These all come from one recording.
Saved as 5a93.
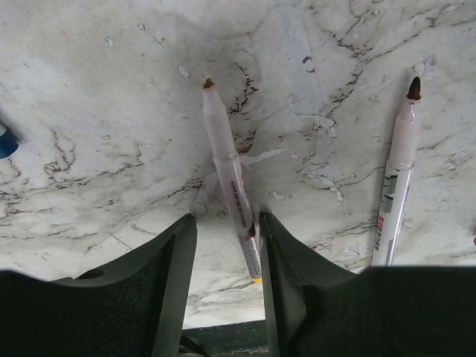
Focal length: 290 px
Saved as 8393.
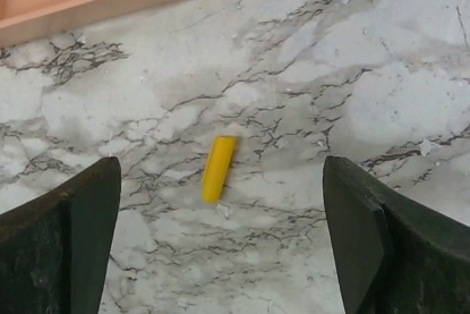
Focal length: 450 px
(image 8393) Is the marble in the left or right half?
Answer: right
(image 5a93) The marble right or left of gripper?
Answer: left
